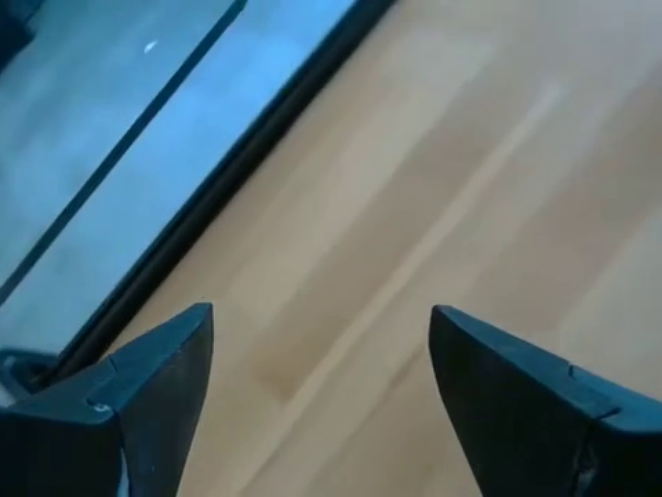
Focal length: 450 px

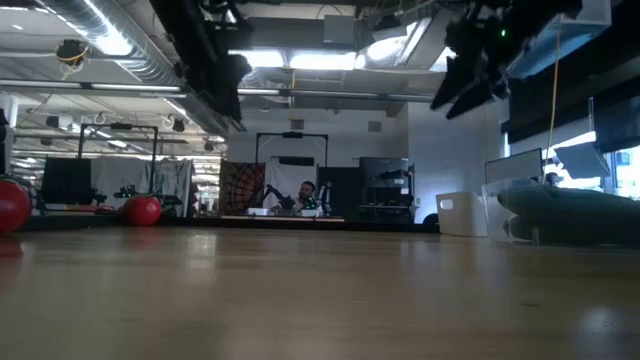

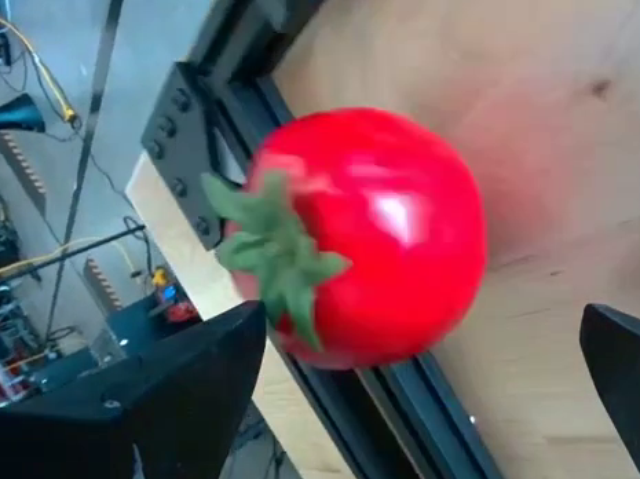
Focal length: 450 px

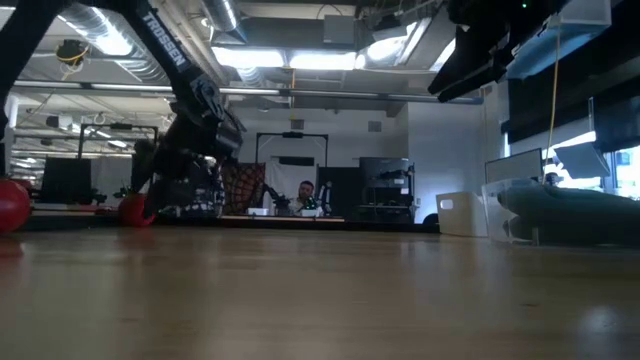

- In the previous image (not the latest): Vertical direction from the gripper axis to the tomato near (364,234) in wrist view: up
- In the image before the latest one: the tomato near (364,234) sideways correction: left by 1.3 cm
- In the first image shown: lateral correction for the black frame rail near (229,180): left by 4.8 cm
